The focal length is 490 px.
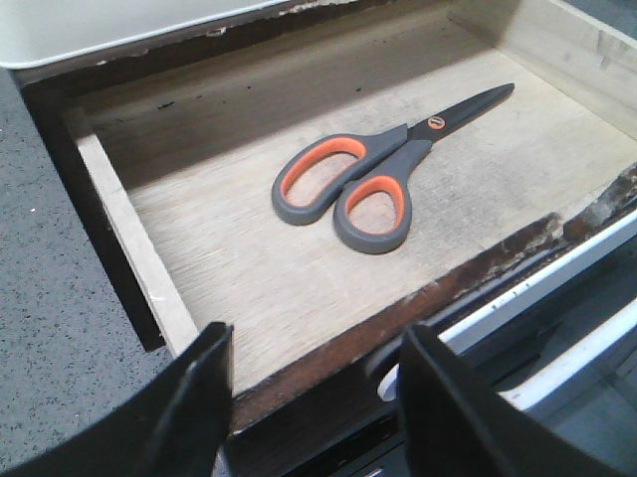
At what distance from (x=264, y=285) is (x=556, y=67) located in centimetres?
25.6

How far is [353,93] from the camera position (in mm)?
329

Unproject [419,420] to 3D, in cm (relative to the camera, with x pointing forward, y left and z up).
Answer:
(9.9, -2.0, -4.1)

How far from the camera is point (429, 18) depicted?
393 millimetres

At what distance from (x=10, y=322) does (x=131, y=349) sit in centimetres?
9.4

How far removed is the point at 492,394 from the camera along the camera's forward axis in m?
0.083

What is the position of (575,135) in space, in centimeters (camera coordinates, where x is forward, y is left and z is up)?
(31.2, -16.2, 5.2)

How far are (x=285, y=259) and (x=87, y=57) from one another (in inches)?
4.81

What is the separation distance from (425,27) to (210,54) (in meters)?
0.219

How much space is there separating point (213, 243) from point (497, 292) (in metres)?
0.134

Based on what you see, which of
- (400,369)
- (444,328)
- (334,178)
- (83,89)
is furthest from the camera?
(334,178)

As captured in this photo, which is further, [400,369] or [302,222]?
[302,222]

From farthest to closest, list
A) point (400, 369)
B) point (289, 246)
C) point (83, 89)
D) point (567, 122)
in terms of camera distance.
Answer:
point (567, 122) → point (289, 246) → point (83, 89) → point (400, 369)

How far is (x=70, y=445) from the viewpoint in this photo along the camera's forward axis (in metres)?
0.065

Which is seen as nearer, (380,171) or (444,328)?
(444,328)

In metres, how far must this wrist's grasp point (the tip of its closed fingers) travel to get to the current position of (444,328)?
0.070

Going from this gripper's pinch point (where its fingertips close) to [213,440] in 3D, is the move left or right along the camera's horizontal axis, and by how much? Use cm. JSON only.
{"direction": "left", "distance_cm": 2.0}

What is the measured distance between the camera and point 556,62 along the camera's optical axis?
33.8 cm

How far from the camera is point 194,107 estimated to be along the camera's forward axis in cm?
30.7

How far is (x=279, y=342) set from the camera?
0.211m

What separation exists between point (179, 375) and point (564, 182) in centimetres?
26.3

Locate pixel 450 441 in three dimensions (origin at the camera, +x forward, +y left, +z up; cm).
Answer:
(8.2, -2.2, -3.7)

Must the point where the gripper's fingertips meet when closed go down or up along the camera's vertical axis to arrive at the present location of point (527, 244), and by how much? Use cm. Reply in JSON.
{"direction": "up", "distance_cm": 2.4}

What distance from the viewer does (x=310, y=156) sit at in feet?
0.910

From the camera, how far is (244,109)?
0.310m

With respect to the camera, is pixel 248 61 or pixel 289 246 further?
pixel 248 61

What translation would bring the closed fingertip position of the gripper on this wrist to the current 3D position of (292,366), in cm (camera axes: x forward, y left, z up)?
(2.2, 0.7, -0.9)
